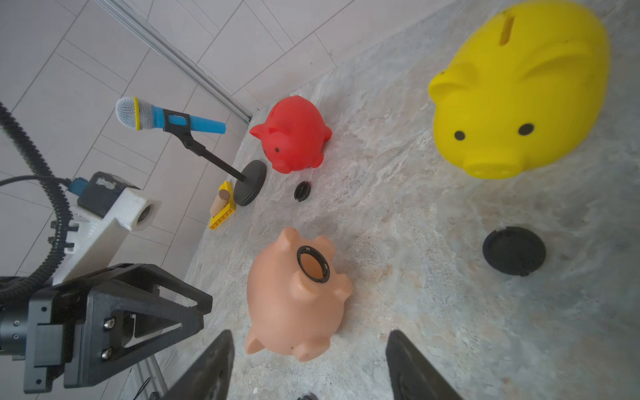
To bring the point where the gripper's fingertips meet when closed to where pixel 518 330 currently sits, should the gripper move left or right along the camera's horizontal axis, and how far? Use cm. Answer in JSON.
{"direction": "right", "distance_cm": 15.5}

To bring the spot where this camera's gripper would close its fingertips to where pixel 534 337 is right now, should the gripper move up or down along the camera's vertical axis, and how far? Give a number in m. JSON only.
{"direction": "down", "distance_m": 0.033}

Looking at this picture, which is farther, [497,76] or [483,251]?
[483,251]

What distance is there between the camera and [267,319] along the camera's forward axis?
210 millimetres

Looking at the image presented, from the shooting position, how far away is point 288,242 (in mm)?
231

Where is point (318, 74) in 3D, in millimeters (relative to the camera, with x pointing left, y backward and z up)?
(-21, -558, 317)

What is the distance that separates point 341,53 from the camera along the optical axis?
479mm

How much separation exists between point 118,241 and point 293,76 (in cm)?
54.6

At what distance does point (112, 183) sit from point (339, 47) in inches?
18.41

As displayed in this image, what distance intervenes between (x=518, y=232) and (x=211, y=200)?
0.78m

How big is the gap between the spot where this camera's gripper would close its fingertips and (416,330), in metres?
0.16

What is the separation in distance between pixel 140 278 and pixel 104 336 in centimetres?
6.5

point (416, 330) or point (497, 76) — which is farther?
point (416, 330)

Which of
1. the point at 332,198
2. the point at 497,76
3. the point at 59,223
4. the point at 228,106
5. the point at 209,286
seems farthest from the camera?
the point at 228,106

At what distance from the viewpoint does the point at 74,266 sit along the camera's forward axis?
0.579 ft

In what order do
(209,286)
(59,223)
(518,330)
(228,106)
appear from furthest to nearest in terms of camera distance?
(228,106) > (209,286) > (59,223) > (518,330)

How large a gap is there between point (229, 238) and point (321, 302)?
1.243 feet

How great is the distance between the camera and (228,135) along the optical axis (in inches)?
31.46

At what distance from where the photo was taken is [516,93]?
0.14 meters

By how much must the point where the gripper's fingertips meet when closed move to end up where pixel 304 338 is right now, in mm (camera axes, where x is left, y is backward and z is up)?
(6, -117, -61)

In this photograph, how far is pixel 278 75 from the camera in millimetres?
615

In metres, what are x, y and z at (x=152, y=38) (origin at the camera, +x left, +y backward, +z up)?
(0.437, -0.624, 0.451)

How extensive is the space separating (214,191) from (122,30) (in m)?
0.46

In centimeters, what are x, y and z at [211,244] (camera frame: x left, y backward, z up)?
(25.7, -58.9, -7.9)

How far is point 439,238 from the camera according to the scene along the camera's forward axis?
0.742ft

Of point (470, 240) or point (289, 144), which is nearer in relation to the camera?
point (470, 240)

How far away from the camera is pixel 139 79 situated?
2.074 feet
